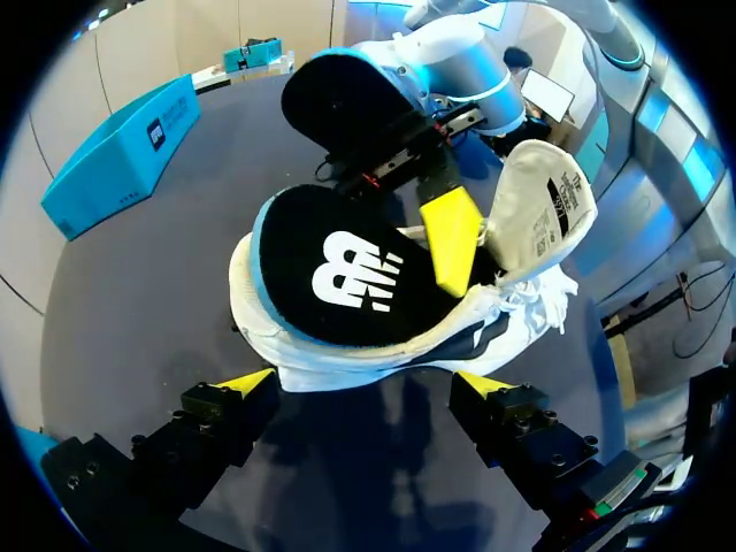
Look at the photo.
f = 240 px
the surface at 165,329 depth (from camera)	177 millimetres
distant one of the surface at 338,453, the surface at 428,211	The surface at 338,453
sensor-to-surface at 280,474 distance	137 millimetres
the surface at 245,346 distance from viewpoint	184 millimetres
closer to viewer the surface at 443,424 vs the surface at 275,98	The surface at 443,424
